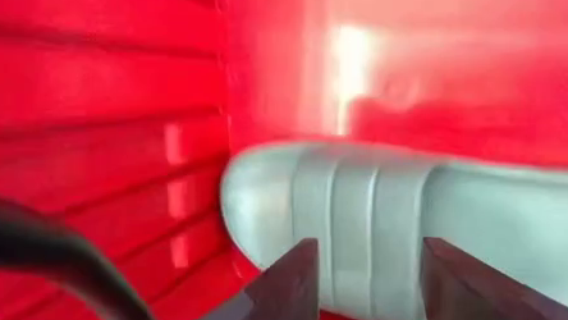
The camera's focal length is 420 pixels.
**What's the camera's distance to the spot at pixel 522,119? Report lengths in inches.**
It's 8.9 inches away.

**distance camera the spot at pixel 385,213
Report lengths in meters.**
0.193 meters.

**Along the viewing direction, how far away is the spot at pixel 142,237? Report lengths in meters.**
It's roughly 0.215 meters from the lens.

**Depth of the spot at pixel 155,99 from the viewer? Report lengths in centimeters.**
Maybe 21.9 centimeters.

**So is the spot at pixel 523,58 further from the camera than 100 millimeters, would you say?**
yes

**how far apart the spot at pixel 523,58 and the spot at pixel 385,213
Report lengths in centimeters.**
They're about 12.2 centimeters apart.

